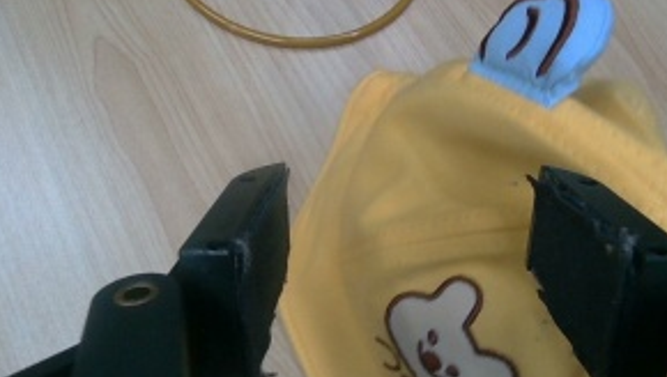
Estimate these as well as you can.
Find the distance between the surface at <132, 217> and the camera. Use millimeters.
238 mm.
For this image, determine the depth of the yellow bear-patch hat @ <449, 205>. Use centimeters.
16.4 cm.
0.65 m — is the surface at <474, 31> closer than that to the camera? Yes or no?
Yes.
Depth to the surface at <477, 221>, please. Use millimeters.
157 mm.
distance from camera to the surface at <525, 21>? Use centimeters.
14.7 cm.
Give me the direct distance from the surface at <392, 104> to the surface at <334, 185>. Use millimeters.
58 mm.
